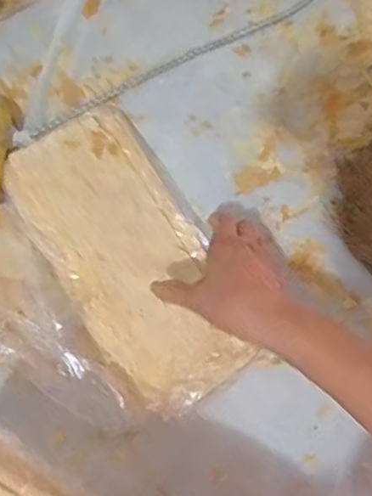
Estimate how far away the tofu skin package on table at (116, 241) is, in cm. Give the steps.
Opposite edges: (52, 133), (213, 390)
Actual span ≈ 30.9 cm
Span in the image = √((213 − 52)² + (390 − 133)²) = 303 px
Focal length ≈ 590 px
Depth = focal length × actual span / span in the image = 590 × 30.9 / 303 = 60.2 cm
